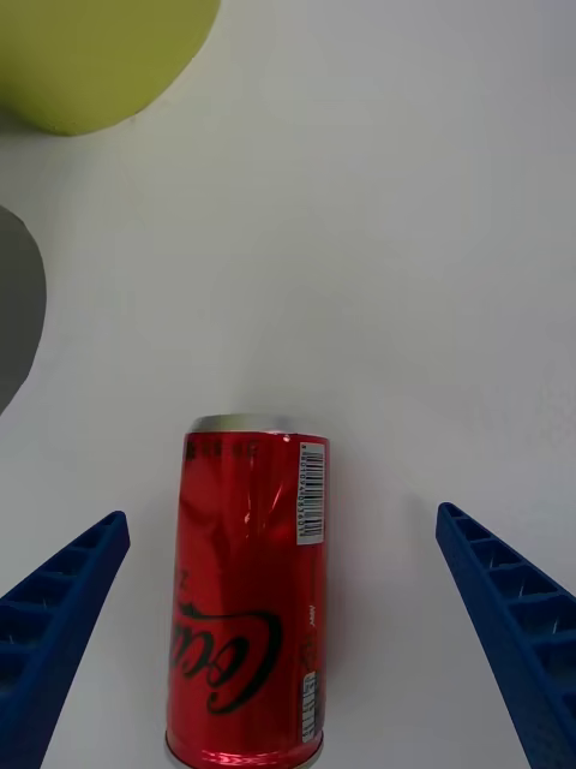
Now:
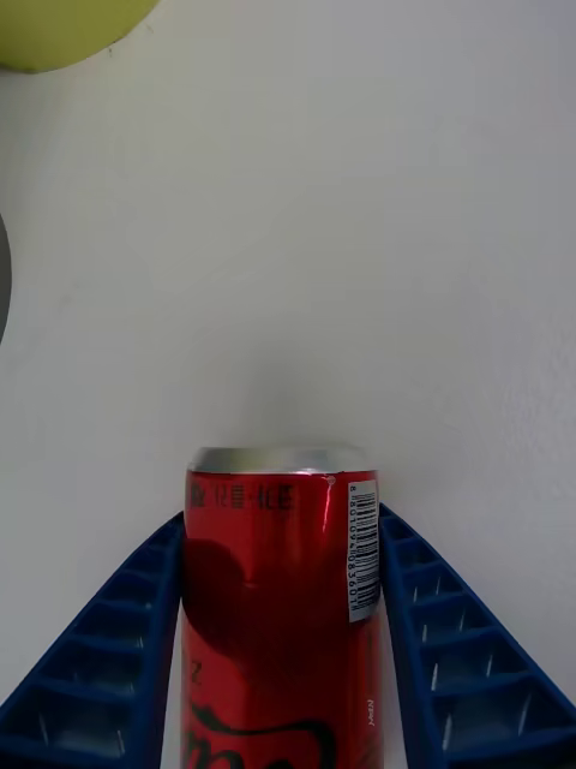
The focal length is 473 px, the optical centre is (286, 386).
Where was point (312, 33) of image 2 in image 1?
[294, 105]
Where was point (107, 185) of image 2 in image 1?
[130, 224]
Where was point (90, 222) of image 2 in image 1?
[116, 254]
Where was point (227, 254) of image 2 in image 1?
[228, 276]
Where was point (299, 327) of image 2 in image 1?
[285, 332]
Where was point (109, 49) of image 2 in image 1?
[132, 118]
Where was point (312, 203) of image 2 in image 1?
[295, 235]
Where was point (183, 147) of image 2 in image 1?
[192, 193]
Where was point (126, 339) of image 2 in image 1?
[146, 346]
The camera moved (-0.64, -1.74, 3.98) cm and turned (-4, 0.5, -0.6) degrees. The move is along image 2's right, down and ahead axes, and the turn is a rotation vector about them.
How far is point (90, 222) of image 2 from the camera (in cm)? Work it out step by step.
Same point in image 1: (116, 254)
Lens distortion: small
Without the rotation = (116, 254) rotated by (4, -0.5, 0.6) degrees = (109, 215)
Shift in x = 109 - 90 = 19 px
Pixels from centre = 109 - 286 = -177 px
Depth = (focal length * move right - pixels from centre * move ahead) / shift = (473 * (-0.64) - (-177) * 3.98) / 19 = (-302.72 - (-704.46)) / 19 = 401.74 / 19 = 21.1 cm
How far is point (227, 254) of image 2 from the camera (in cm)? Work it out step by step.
Same point in image 1: (228, 276)
Lens distortion: small
Without the rotation = (228, 276) rotated by (4, -0.5, 0.6) degrees = (224, 240)
Shift in y = 240 - 254 = -14 px
Pixels from centre = 240 - 386 = -146 px
Depth = (focal length * move down - pixels from centre * move ahead) / shift = (473 * (-1.74) - (-146) * 3.98) / (-14) = (-823.02 - (-581.08)) / (-14) = -241.94 / (-14) = 17.3 cm
